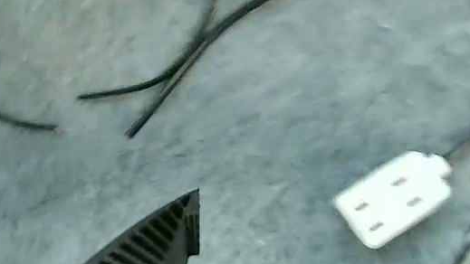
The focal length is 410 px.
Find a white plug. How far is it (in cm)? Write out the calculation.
Position in the image: (406, 188)
Edge pixels: (350, 227), (446, 162)
Apparent span = √((446 - 350)² + (227 - 162)²) = 116 px
True span ≈ 5.8 cm
Depth = focal length × true span / apparent span = 410 × 5.8 / 116 = 20.5 cm
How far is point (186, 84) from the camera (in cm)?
24.2
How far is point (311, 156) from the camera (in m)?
0.225
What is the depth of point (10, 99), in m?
0.265
